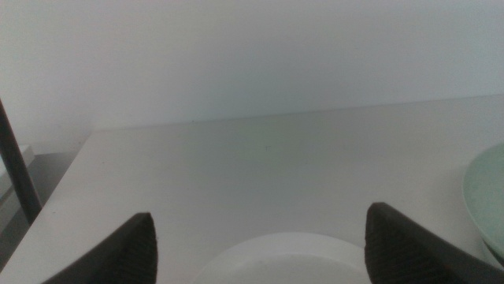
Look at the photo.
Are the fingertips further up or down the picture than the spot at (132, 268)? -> up
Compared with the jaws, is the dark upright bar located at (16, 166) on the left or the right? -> left
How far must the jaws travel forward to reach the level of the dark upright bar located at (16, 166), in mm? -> 271
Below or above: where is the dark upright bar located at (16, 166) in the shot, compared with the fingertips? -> above
